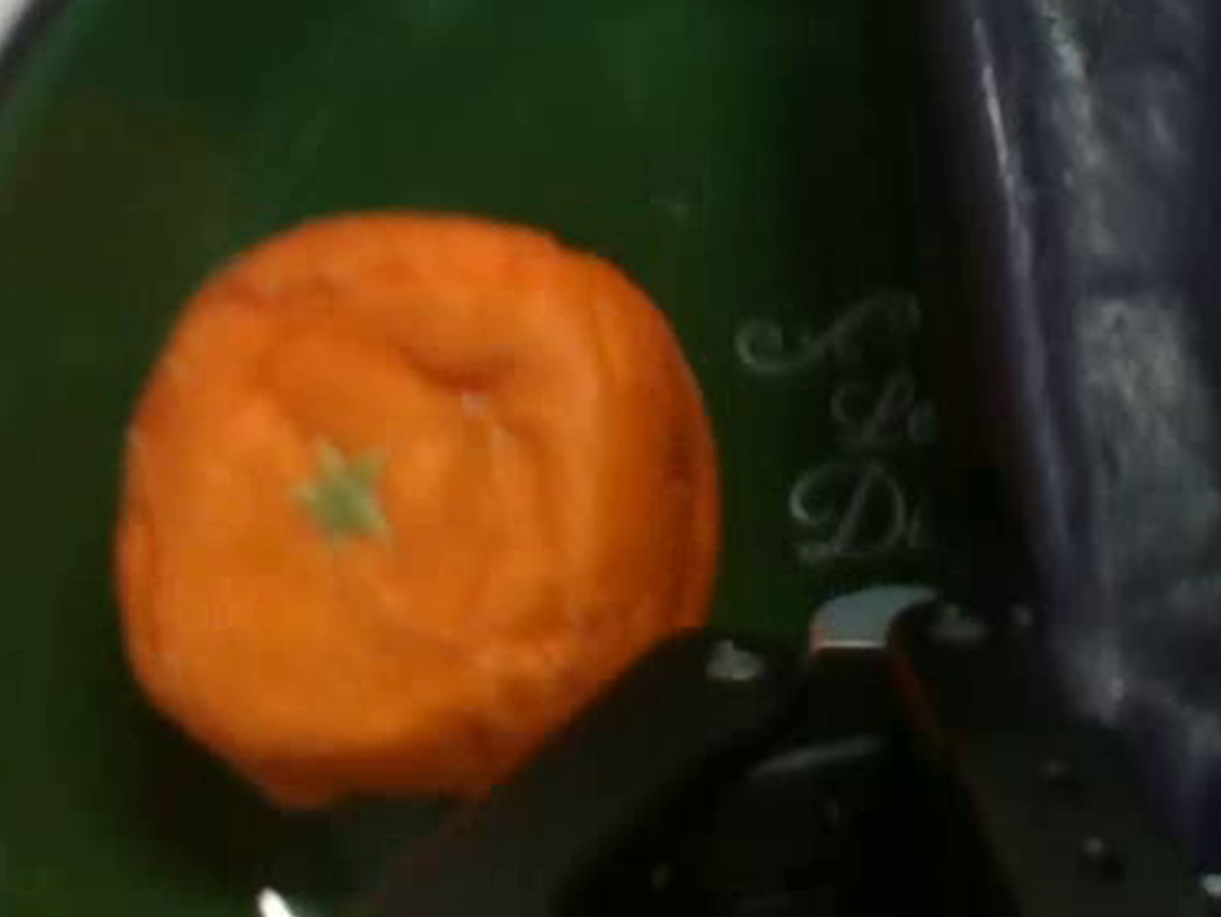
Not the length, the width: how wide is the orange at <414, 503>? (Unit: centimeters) 5.7 cm
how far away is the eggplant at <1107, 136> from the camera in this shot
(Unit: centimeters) 16.5 cm
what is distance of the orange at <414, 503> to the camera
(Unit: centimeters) 18.2 cm
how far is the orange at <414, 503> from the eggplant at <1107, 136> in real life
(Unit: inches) 2.8 in
